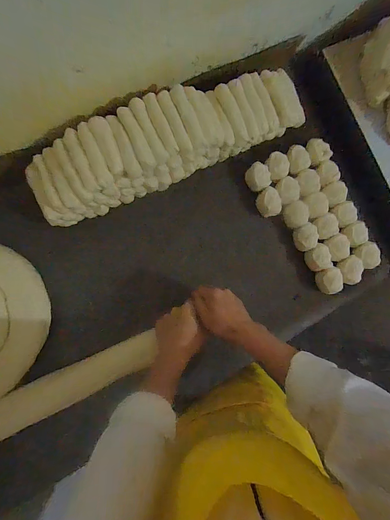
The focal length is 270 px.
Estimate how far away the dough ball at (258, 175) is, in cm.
60.8
